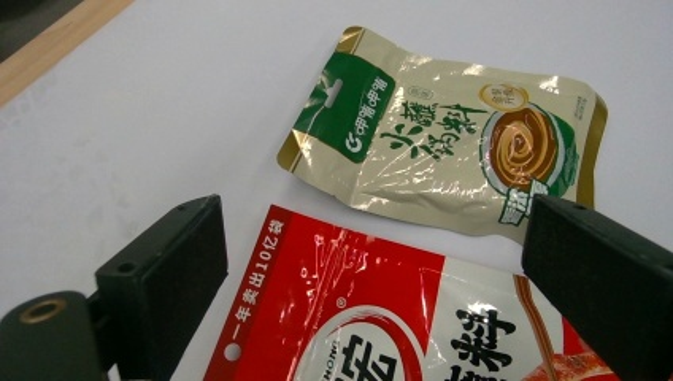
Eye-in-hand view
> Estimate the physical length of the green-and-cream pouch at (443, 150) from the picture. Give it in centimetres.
~17.6 cm
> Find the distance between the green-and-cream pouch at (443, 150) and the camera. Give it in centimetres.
~20.7 cm
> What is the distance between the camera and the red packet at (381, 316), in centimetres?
~18.0 cm
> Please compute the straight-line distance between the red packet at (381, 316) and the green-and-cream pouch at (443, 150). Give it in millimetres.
~103 mm
